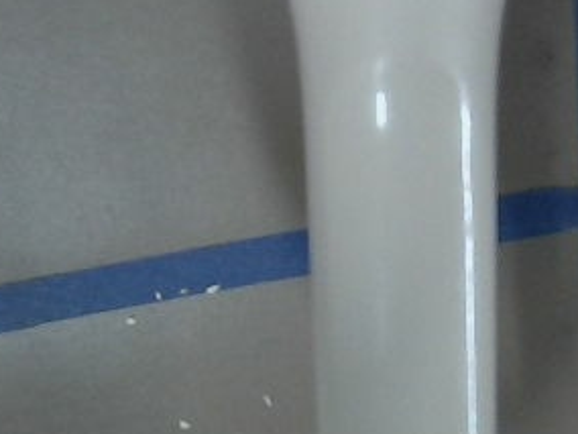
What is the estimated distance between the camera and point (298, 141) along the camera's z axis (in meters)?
0.181

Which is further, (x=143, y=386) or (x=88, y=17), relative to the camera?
(x=143, y=386)

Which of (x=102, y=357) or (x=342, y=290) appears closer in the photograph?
(x=342, y=290)

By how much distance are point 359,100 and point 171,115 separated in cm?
6.8

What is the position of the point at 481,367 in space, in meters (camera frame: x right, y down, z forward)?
(0.026, 0.020, 0.125)

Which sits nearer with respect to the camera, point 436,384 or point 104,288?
point 436,384

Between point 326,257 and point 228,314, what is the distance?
0.074m

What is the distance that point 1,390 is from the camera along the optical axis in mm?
200

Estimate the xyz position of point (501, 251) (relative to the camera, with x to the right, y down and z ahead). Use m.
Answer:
(0.043, 0.007, 0.190)

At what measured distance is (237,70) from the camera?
17.6 cm

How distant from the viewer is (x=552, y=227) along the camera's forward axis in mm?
188

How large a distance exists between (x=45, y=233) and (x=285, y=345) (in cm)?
5.3

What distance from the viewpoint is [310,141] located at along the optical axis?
0.125 metres

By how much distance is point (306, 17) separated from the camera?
0.402ft

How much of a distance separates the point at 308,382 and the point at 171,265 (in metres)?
0.039

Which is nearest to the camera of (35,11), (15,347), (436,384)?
(436,384)

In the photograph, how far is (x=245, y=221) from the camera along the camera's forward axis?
187 mm

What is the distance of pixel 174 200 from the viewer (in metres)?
0.185

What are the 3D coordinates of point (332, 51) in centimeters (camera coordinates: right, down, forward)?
(0.5, -2.0, 12.0)

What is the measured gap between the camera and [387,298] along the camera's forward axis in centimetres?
12.0

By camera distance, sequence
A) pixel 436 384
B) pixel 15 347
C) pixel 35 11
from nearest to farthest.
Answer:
pixel 436 384 < pixel 35 11 < pixel 15 347

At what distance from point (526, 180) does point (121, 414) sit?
3.86 inches

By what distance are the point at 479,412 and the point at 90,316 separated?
0.096 m
